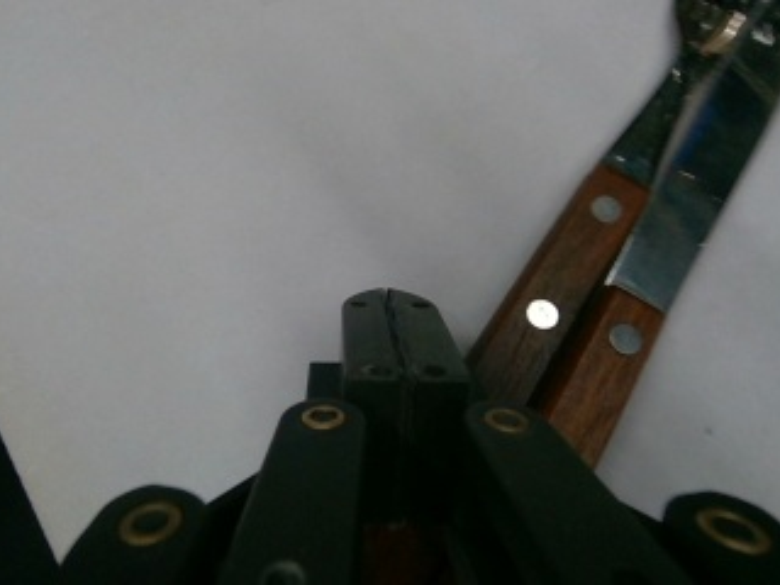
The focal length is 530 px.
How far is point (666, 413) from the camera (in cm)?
10.2
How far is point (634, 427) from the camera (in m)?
0.10
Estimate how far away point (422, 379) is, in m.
0.07
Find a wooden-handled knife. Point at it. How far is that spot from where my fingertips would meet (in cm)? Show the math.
Where the fingertips would meet: pixel (372, 323), depth ≈ 11.2 cm
Wooden-handled knife: pixel (569, 335), depth ≈ 9.9 cm
Ahead = object depth - fingertip depth = 9.9 - 11.2 = -1.3 cm
Right of the fingertips ≈ 3.6 cm
Down from the fingertips ≈ 0.1 cm
Total distance = √(ahead² + right² + down²) = √((-1.3)² + 3.6² + 0.1²) = 3.8 cm
